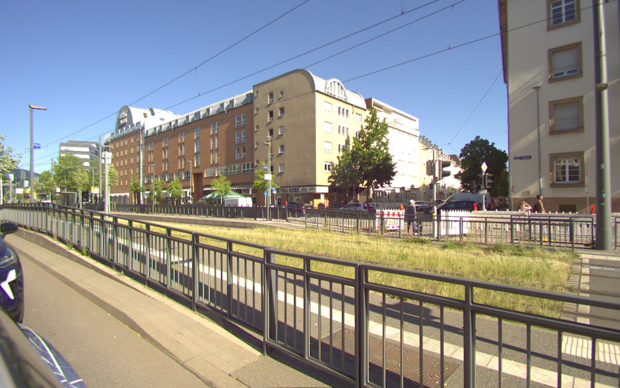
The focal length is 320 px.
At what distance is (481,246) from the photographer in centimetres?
995

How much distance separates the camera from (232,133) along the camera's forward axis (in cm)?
5673

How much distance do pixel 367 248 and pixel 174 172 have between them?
68.7 meters

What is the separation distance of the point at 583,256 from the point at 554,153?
14.3 meters

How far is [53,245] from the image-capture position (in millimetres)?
8357

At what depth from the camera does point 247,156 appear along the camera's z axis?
53.5 metres

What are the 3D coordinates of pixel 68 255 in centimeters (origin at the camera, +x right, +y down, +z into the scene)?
(-538, 139, 732)

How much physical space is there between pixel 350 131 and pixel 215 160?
2620cm

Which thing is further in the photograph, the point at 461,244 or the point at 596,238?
the point at 596,238

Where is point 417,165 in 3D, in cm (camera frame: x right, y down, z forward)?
(2454, -589, 7048)

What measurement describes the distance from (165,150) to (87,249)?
239ft

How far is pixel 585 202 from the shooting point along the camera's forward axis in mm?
18625

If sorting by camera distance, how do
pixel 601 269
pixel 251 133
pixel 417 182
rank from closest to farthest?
pixel 601 269, pixel 251 133, pixel 417 182

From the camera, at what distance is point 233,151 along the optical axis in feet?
184

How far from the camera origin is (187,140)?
6715 centimetres

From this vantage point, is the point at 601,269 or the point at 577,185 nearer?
the point at 601,269

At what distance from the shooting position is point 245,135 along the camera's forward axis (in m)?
54.0

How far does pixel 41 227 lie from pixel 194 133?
192ft

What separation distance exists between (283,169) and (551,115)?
108 ft

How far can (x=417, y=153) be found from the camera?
70530 millimetres

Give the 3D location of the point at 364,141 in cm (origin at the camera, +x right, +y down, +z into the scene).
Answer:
(851, -719, 4623)

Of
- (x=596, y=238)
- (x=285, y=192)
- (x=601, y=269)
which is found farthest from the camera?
(x=285, y=192)

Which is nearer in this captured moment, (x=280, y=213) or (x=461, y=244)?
(x=461, y=244)
